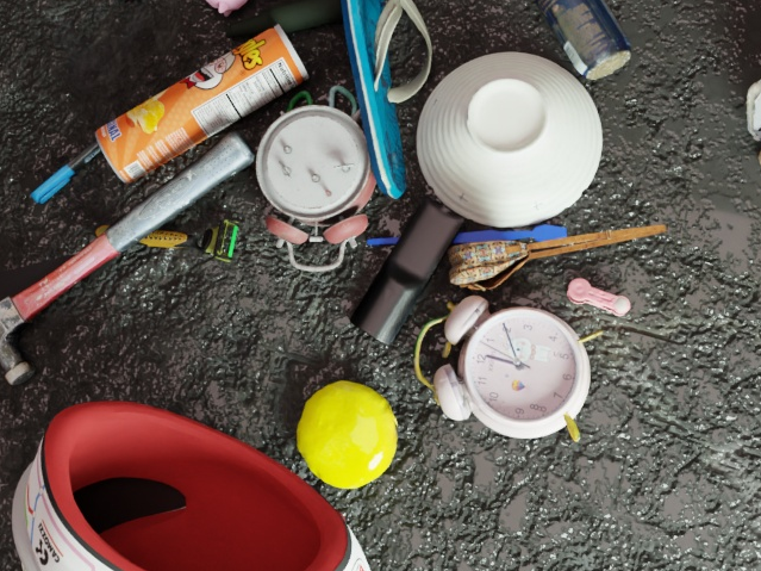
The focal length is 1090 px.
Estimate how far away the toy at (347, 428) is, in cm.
98.7
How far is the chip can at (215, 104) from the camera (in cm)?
108.6
